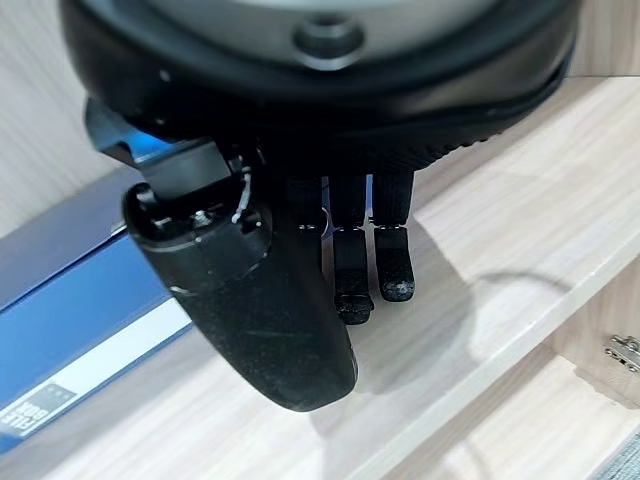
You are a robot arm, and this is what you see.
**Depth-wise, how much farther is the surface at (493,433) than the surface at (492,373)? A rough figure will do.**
24cm

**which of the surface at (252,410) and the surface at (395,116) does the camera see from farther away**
the surface at (252,410)

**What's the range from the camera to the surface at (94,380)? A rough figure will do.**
17cm

